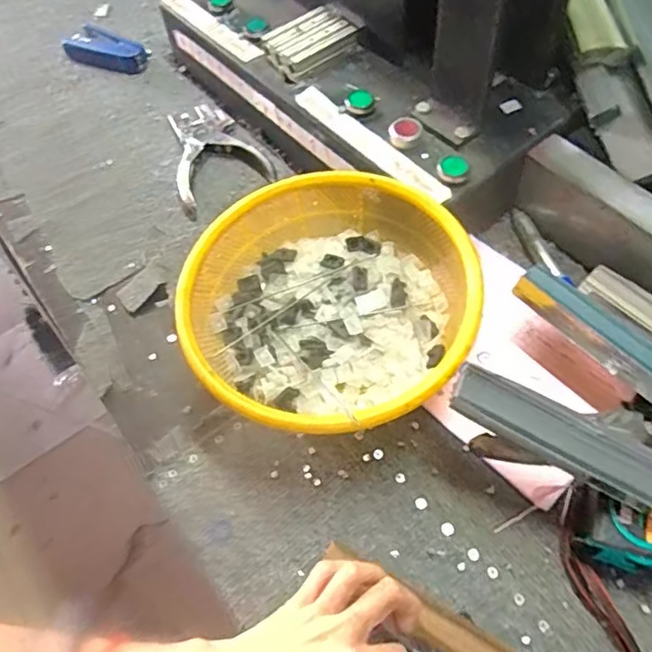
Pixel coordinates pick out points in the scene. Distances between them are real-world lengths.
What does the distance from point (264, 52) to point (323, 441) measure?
1.339ft

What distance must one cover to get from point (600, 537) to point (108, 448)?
128.4cm

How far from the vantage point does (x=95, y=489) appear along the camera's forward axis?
1.403m

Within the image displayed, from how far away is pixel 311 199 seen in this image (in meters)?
0.526

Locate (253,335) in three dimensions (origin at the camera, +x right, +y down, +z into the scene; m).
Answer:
(-0.060, 0.008, 0.492)

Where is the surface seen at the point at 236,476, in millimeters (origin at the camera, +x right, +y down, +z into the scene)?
(-69, 116, 464)

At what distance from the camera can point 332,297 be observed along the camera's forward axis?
0.513m

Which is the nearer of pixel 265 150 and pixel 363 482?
pixel 363 482

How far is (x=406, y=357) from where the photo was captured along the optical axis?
48.3cm

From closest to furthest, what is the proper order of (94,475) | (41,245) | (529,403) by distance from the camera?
(529,403), (41,245), (94,475)

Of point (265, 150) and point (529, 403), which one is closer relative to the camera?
point (529, 403)

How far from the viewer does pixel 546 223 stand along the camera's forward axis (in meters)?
0.558

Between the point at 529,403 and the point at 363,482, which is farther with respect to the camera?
the point at 363,482

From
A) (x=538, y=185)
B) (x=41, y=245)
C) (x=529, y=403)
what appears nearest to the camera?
(x=529, y=403)

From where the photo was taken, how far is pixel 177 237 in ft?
1.934

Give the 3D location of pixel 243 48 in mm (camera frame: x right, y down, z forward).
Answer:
(-88, -295, 615)

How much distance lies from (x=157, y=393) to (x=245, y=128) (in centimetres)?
32.9

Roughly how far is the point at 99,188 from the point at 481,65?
0.412 meters

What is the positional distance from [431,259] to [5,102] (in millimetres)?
560

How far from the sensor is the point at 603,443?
1.279 ft

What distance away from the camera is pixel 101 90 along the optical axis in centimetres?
72.0

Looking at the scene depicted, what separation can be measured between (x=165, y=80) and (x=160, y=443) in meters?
0.467

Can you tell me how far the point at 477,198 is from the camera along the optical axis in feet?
2.476
